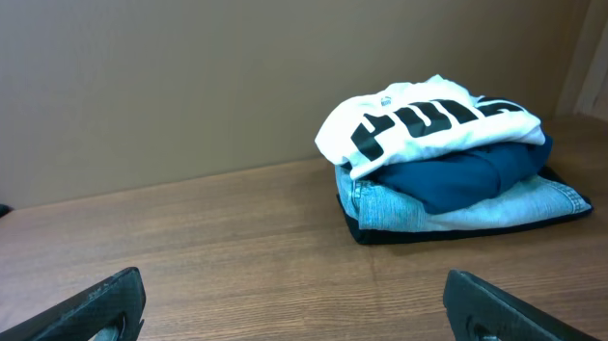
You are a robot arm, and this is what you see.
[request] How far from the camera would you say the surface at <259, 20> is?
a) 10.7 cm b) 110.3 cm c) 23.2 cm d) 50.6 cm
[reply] d)
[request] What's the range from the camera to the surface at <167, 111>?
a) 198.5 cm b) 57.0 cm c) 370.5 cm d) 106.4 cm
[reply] b)
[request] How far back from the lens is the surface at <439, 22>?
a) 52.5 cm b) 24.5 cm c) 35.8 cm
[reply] a)
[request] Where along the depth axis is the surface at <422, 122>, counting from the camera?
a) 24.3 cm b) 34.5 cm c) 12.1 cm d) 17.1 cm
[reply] b)
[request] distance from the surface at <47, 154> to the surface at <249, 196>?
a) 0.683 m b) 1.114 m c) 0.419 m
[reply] c)
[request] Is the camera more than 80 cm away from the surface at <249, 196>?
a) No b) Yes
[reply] a)
